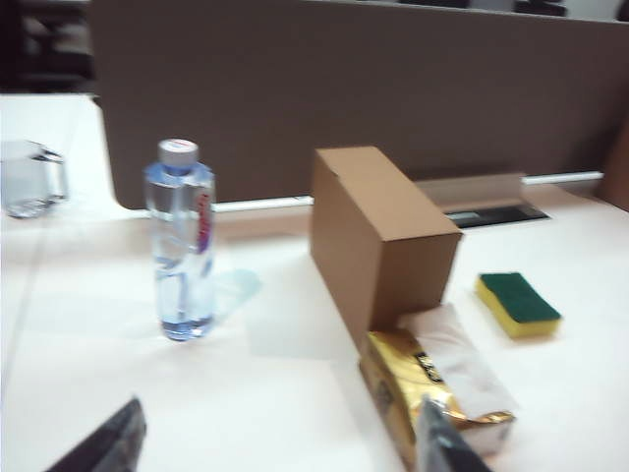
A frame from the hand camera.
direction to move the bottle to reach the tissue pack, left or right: right
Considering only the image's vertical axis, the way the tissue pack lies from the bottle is down.
